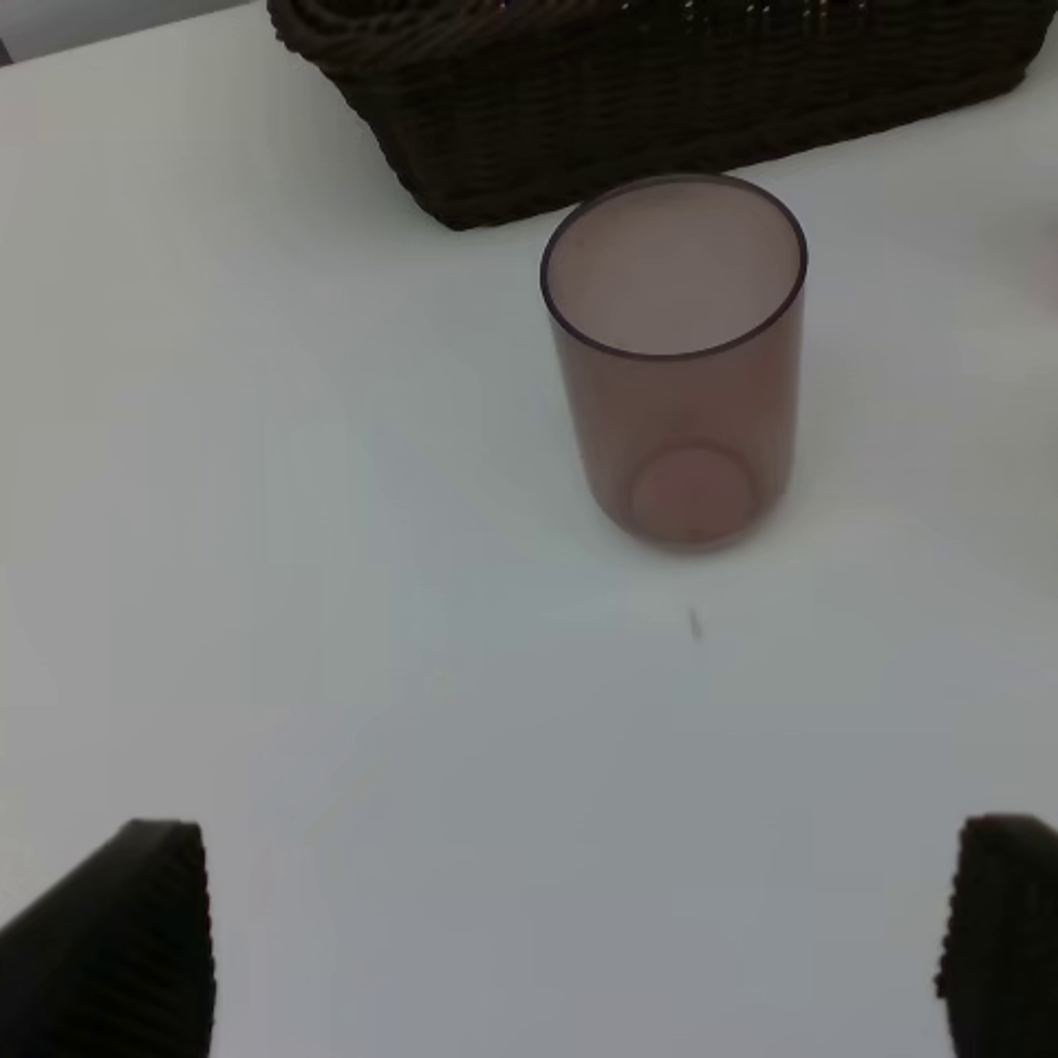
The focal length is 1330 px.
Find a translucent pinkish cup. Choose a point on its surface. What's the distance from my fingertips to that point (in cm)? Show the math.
Where the fingertips would meet: pixel (579, 863), depth ≈ 12.4 cm
Translucent pinkish cup: pixel (675, 364), depth ≈ 32.4 cm
Ahead = object depth - fingertip depth = 32.4 - 12.4 = 20.0 cm
Right of the fingertips ≈ 2.9 cm
Down from the fingertips ≈ -7.2 cm
Distance = sqrt(ahead^2 + right^2 + down^2) = sqrt(20.0^2 + 2.9^2 + (-7.2)^2) = 21.5 cm
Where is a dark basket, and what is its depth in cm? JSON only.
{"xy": [664, 91], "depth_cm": 45.7}
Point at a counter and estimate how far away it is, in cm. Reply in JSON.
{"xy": [225, 508], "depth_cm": 43.5}
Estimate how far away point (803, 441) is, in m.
0.424
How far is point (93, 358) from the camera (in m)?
0.481
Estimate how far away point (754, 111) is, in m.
0.475
